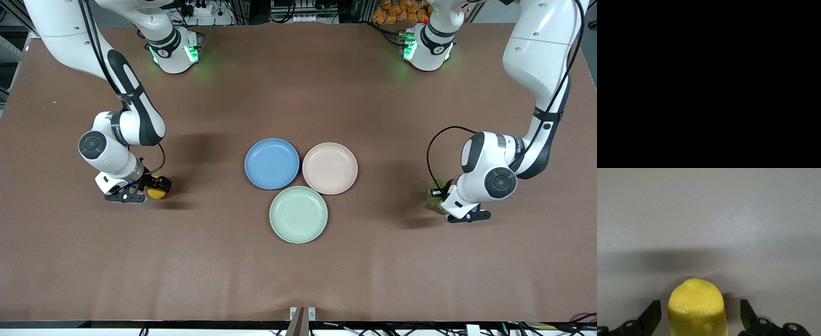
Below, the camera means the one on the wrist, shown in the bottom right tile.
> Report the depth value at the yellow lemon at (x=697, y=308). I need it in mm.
126 mm
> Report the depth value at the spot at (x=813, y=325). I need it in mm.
174 mm
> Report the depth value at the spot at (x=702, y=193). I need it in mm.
162 mm
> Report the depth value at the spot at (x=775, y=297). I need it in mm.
171 mm
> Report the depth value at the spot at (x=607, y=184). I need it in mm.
160 mm
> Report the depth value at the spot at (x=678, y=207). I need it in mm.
163 mm
